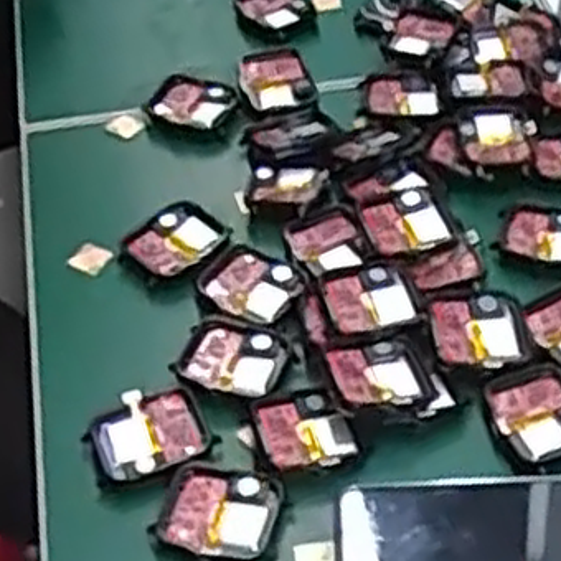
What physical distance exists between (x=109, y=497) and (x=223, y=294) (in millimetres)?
103

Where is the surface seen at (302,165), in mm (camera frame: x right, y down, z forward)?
(11, -56, 558)

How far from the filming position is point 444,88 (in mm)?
594

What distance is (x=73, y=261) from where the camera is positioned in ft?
1.756

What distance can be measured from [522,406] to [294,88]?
230mm

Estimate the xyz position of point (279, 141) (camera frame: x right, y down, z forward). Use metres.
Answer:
(0.000, -0.070, 0.573)

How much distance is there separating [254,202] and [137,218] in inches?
2.18

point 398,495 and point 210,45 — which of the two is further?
point 210,45

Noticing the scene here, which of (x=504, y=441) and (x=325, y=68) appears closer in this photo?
(x=504, y=441)

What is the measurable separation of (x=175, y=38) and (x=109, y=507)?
32.6cm

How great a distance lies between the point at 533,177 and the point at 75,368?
0.232 m

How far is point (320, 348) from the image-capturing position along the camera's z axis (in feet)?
1.545

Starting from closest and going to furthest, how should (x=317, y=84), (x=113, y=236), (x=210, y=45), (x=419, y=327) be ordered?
1. (x=419, y=327)
2. (x=113, y=236)
3. (x=317, y=84)
4. (x=210, y=45)

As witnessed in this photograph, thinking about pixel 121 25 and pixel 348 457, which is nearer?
pixel 348 457

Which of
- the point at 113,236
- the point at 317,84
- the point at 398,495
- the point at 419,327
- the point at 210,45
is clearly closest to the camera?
the point at 398,495

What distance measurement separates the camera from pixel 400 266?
505mm

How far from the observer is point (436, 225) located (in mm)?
522

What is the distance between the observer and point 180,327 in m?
0.500

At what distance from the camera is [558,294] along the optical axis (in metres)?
0.499

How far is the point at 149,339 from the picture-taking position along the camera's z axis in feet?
1.632

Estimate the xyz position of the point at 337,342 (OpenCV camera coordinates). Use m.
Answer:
(0.024, 0.025, 0.471)

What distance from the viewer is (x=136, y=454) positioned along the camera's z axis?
0.457 meters

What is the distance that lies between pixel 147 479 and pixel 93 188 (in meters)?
0.174
